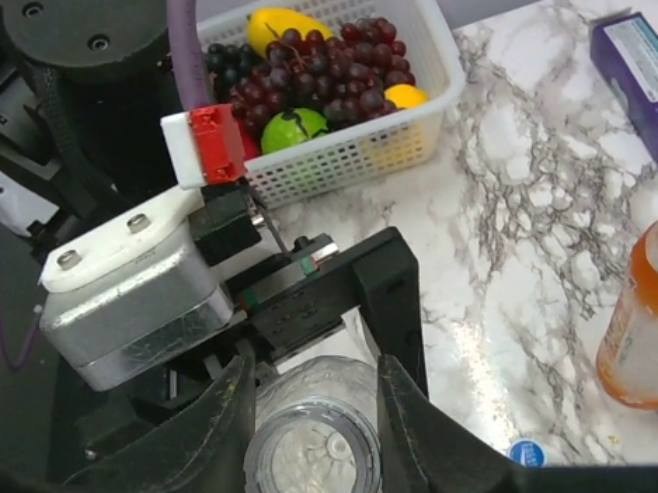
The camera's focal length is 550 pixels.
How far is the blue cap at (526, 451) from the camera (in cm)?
38.2
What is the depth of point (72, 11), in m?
0.170
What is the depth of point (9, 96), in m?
0.235
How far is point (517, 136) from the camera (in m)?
0.579
